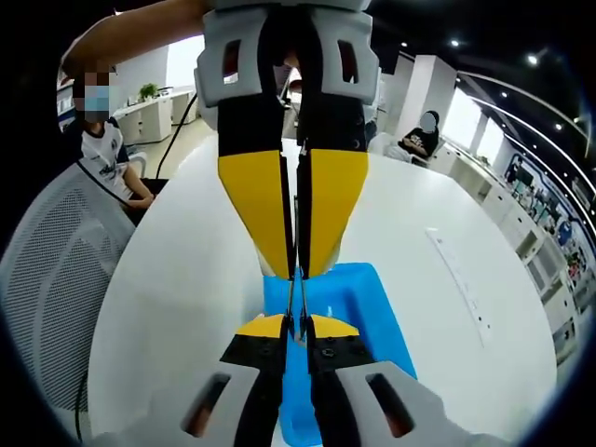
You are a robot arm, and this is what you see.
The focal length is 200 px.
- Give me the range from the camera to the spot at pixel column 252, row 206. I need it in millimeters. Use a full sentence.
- The spot at pixel column 252, row 206 has a depth from the camera of 62mm.
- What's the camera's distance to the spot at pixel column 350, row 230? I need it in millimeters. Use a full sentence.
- The spot at pixel column 350, row 230 appears at a camera distance of 333mm.
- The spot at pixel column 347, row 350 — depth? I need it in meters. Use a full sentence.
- In camera coordinates, the spot at pixel column 347, row 350 has a depth of 0.069m.
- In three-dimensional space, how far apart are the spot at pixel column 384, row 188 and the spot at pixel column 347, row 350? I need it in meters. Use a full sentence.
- The real-world distance between the spot at pixel column 384, row 188 and the spot at pixel column 347, row 350 is approximately 0.491m.
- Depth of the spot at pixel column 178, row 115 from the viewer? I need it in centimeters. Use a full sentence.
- The depth of the spot at pixel column 178, row 115 is 284.3cm.
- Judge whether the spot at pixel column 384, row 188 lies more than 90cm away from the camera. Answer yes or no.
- no
